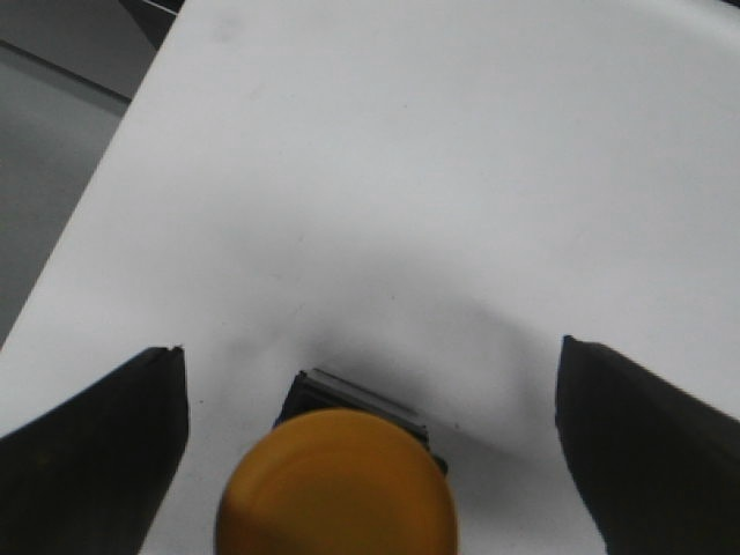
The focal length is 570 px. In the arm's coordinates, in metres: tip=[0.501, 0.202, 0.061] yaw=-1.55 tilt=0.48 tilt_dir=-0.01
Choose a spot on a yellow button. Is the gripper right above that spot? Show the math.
Yellow button: pixel (338, 482)
Where the gripper would land: (368, 416)
Error right in the image ≈ -0.006 m
Error up in the image ≈ -0.006 m
Image right, in the arm's axes = (cos(yaw), sin(yaw)) = (cos(-1.55), sin(-1.55)) = (0.021, -1.000)
Image up, in the arm's axes = (-sin(yaw), cos(yaw)) = (1.000, 0.021)
Move = error right * image right + error up * image up = -0.006 * (0.021, -1.000) + (-0.006) * (1.000, 0.021) = (-0.006, 0.006) m
Goal = tip + move = (0.501, 0.202) + (-0.006, 0.006) = (0.495, 0.208) m
Distance to move = sqrt((-0.006)^2 + 0.006^2) = 0.008 m
Lined up (within 0.02 m)? 0.008 < 0.02, so yes
